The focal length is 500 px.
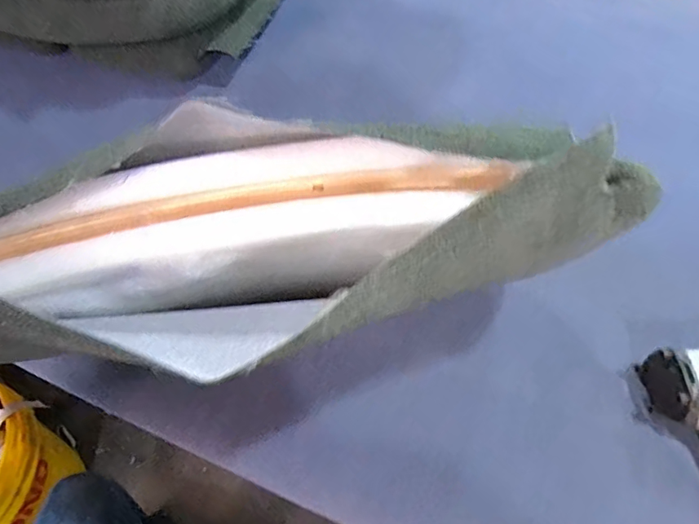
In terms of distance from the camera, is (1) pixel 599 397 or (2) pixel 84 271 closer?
(2) pixel 84 271

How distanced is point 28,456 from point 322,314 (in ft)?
2.672

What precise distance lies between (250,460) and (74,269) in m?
0.220

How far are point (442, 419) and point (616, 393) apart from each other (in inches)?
5.18

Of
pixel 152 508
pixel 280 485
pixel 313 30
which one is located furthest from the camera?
pixel 152 508

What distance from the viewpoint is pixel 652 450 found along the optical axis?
375 mm

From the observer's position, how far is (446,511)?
0.364 metres

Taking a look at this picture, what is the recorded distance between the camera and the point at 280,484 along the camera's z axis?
1.222 ft

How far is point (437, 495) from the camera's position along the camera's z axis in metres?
0.367

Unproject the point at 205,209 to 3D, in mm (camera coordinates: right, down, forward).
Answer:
(-73, -27, 244)

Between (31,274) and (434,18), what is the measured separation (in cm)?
60.5

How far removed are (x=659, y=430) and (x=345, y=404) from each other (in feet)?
0.739

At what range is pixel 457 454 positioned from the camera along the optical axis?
1.239 ft

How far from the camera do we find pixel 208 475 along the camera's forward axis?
1.016 metres

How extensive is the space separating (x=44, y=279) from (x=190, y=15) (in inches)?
16.12

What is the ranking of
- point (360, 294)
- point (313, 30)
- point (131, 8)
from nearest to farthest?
point (360, 294) → point (131, 8) → point (313, 30)

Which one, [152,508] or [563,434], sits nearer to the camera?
[563,434]

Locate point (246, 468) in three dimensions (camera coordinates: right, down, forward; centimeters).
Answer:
(-8.1, 16.1, 37.6)

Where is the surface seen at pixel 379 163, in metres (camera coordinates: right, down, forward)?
(0.014, -0.049, 0.253)

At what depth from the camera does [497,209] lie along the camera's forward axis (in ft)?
0.734

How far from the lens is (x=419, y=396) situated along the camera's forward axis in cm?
39.3

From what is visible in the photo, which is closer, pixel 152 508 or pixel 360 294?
pixel 360 294

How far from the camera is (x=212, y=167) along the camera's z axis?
0.239 meters
